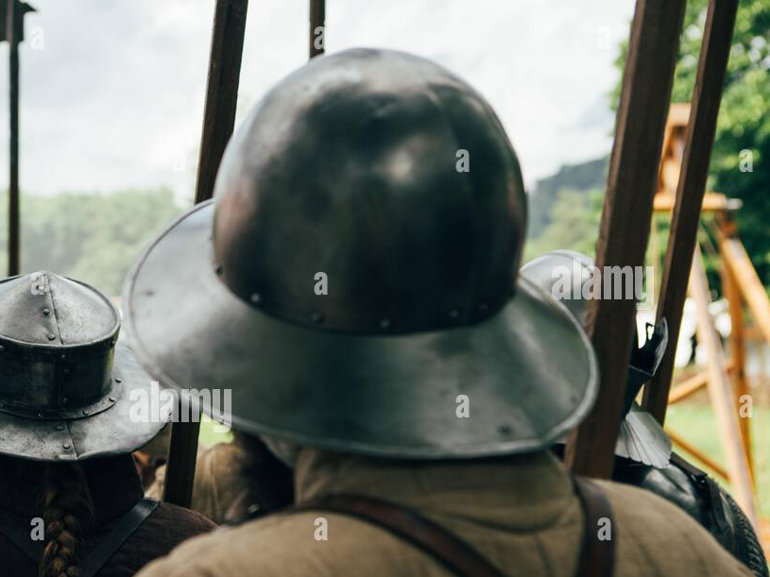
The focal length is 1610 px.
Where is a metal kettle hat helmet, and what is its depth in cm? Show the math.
Pixel: (363, 274)
Endpoints: (215, 189), (590, 403)
Size in the image = √((590 - 215)² + (403 - 189)²) = 432 px
Physical size ≈ 36.2 cm
Depth = focal length × physical size / size in the image = 1610 × 36.2 / 432 = 134.9 cm
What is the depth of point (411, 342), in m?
1.355
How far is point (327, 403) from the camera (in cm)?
133.2
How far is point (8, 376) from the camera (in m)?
2.077
